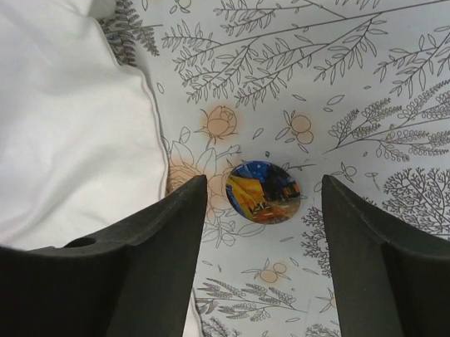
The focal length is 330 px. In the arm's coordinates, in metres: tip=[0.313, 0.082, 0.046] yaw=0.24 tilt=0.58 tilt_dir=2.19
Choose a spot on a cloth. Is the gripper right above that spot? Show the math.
Cloth: at (84, 164)
Where the gripper would land: (279, 156)
Gap right in the picture ≈ -0.123 m
Gap up in the picture ≈ -0.014 m
Picture right, in the arm's axes = (cos(yaw), sin(yaw)) = (cos(0.24), sin(0.24)) = (0.971, 0.238)
Picture up, in the arm's axes = (-sin(yaw), cos(yaw)) = (-0.238, 0.971)
Move = gap right × picture right + gap up × picture up = -0.123 × (0.971, 0.238) + (-0.014) × (-0.238, 0.971) = (-0.116, -0.043) m
New position = tip + move = (0.313, 0.082) + (-0.116, -0.043) = (0.197, 0.039) m
Length of the move = √((-0.116)² + (-0.043)²) = 0.124 m
Lined up (within 0.02 m)? 0.124 ≥ 0.02, so no
